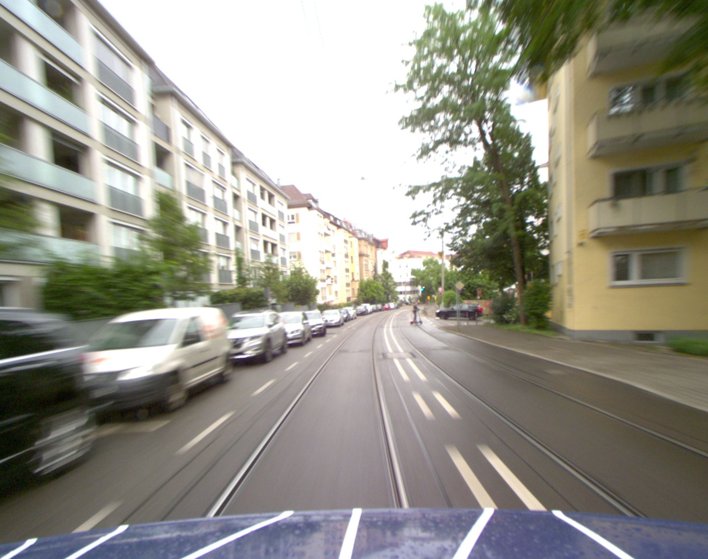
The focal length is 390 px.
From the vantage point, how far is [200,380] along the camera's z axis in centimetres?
758

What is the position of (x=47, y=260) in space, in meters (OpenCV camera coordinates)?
(-10.06, -0.58, 13.01)

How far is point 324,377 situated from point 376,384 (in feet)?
4.97

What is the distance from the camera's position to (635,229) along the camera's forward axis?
1297 cm

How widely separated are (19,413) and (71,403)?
66 cm

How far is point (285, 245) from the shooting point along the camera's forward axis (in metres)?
49.3

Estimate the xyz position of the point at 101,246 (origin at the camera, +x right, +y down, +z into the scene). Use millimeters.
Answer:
(-10990, -1359, 17254)

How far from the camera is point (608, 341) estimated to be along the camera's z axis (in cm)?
1428

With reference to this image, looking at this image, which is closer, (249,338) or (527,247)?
(249,338)

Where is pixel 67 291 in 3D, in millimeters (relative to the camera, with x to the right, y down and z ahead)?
(-9371, 432, 12840)

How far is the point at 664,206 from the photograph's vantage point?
1267cm

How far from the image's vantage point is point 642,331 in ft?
45.5

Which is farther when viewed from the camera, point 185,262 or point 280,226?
point 280,226

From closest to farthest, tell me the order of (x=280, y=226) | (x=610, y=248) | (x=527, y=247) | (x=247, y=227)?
(x=610, y=248) → (x=527, y=247) → (x=247, y=227) → (x=280, y=226)

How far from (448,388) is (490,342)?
995cm

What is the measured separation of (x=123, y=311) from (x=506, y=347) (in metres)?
13.9

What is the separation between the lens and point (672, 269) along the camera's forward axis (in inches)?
548

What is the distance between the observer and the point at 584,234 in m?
14.7

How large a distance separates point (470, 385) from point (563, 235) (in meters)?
13.9

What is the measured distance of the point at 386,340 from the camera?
19981 millimetres

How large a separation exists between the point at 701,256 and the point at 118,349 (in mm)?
17518

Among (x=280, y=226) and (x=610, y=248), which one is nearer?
(x=610, y=248)

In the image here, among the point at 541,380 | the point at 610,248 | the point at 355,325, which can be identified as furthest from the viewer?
the point at 355,325
